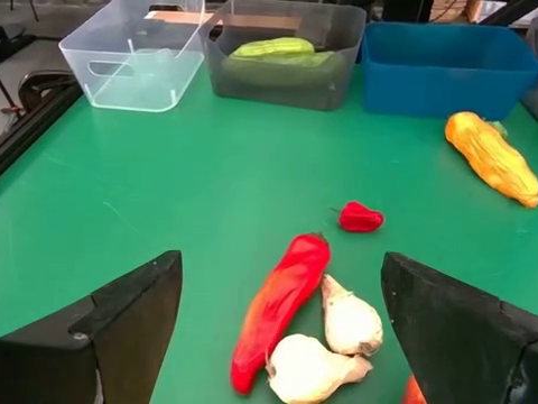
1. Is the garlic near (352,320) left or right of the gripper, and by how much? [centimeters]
Right: 5.6 cm
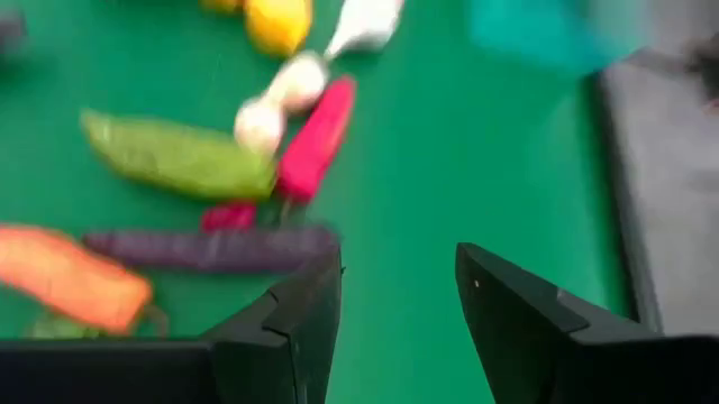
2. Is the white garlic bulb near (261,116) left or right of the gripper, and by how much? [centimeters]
Left: 8.3 cm
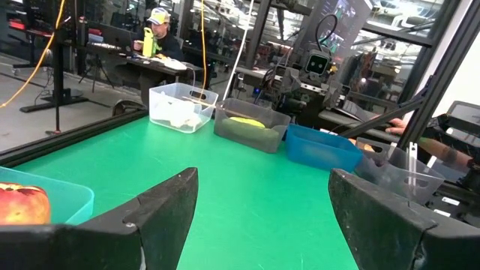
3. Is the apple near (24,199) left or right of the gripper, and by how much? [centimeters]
Left: 18.3 cm
